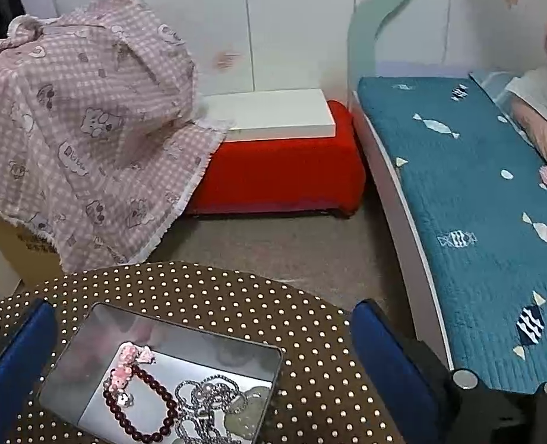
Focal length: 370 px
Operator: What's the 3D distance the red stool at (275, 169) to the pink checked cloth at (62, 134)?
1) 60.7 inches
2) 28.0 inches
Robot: 2) 28.0 inches
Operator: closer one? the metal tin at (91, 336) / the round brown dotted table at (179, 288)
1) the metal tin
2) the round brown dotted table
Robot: 1) the metal tin
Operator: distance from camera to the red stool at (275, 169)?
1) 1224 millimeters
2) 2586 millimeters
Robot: 1) 1224 millimeters
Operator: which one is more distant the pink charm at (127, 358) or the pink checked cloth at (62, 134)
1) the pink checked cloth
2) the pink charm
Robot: 1) the pink checked cloth
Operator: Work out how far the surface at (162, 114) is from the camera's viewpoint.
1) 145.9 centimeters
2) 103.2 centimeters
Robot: 2) 103.2 centimeters
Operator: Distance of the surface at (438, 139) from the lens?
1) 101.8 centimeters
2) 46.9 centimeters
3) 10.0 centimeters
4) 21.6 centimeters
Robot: 1) 101.8 centimeters
